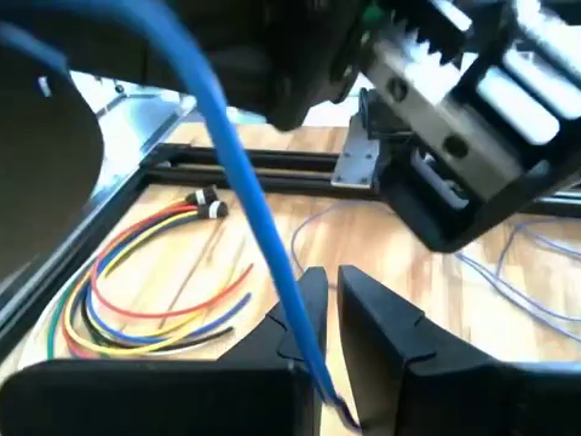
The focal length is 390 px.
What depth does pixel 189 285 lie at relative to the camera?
0.431 m

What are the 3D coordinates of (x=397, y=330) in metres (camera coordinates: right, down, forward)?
(0.019, 0.019, 0.068)

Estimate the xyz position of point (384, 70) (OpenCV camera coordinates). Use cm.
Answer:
(2.7, -4.2, 11.2)

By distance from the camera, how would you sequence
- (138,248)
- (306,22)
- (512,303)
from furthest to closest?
(138,248) > (512,303) > (306,22)

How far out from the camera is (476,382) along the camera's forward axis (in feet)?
0.124

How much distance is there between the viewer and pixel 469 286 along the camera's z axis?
387 mm

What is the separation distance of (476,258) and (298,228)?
0.657ft

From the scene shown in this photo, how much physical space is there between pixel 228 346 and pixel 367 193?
0.251 m

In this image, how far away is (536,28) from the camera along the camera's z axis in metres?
0.095

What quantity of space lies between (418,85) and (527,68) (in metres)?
0.027

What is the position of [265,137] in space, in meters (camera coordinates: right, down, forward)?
(-0.041, -0.131, 0.638)

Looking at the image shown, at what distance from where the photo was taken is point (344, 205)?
500 millimetres

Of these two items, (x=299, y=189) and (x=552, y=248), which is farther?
(x=299, y=189)

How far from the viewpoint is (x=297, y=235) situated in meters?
0.471

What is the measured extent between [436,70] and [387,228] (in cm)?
36.1

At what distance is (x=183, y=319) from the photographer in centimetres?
39.3

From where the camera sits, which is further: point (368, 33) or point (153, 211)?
point (153, 211)

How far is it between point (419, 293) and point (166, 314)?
25.6cm

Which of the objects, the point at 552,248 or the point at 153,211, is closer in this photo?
the point at 552,248

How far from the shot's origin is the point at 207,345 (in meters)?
0.372

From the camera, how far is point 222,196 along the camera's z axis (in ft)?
1.777

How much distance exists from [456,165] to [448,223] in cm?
2.2

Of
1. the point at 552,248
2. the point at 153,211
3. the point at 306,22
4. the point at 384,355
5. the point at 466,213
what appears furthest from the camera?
the point at 153,211
